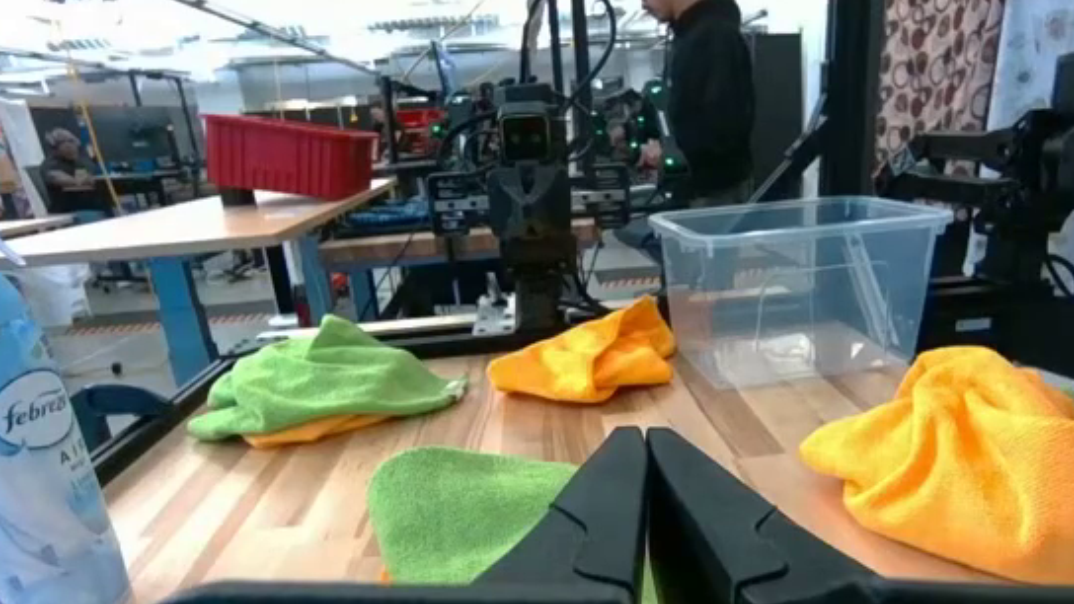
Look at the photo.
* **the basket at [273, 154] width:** 20 centimeters
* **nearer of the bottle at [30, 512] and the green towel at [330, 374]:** the bottle
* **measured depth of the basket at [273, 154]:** 189 centimeters
